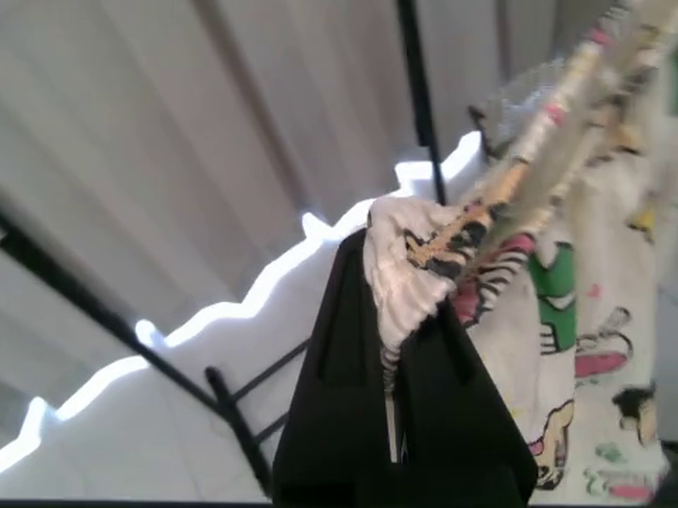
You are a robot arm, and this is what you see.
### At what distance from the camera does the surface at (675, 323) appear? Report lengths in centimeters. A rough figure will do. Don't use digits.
One hundred two centimetres.

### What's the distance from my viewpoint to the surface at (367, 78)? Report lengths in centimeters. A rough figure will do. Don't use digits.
One hundred twenty-six centimetres.

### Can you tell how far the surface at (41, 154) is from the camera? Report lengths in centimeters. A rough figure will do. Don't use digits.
Ninety-four centimetres.

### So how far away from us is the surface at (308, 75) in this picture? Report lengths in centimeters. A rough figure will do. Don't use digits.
One hundred sixteen centimetres.

